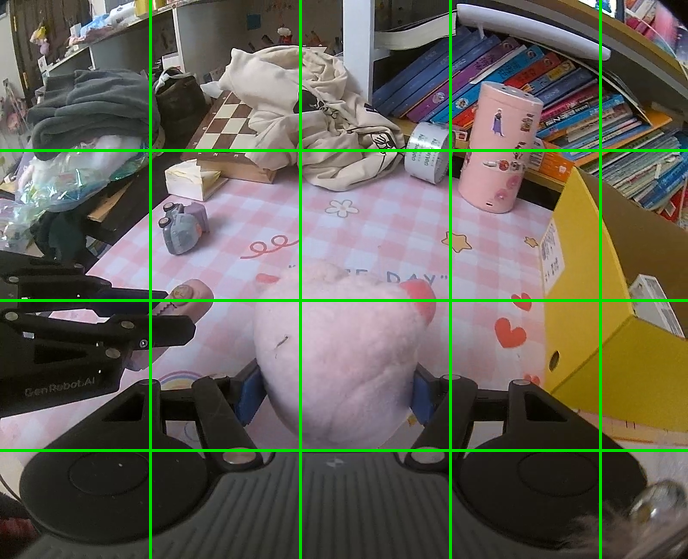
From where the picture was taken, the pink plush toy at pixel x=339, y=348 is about 10.2 cm away.
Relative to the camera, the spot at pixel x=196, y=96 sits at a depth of 42.9 cm.
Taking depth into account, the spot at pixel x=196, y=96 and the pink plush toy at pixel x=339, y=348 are 51.9 cm apart.
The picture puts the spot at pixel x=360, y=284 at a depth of 12.1 cm.
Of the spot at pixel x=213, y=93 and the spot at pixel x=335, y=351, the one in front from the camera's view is the spot at pixel x=335, y=351.
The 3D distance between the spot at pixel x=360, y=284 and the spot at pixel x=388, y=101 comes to 49.6 cm.
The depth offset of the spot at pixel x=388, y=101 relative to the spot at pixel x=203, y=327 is 21.6 cm.
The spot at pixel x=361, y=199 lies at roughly 40.2 cm from the camera.
